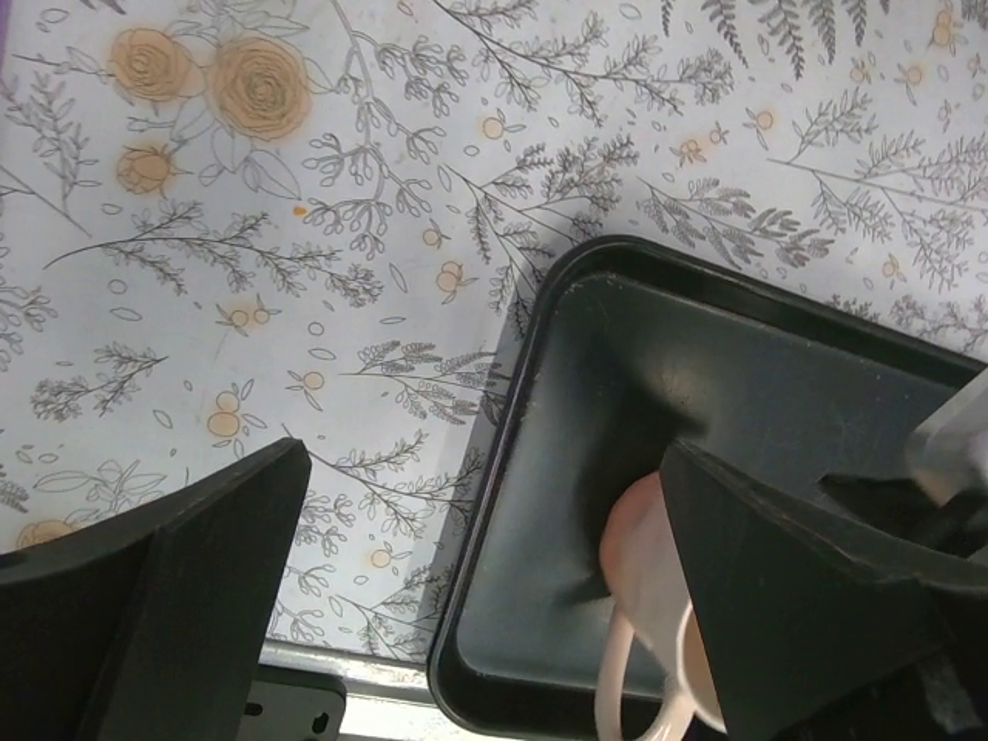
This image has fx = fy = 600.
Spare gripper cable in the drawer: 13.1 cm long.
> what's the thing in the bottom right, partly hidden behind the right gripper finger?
It's a pale pinkish cup with a handle, lying on its side.
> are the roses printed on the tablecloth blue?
no, they're orange
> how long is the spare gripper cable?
13.1 cm
> How far must I push the gripper forward so the fingertips line up with the black tray at 741,371? In mm, please. Digits only.
117
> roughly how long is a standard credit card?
A standard credit card is about 8.6 cm long.
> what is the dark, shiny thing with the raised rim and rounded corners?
a tray
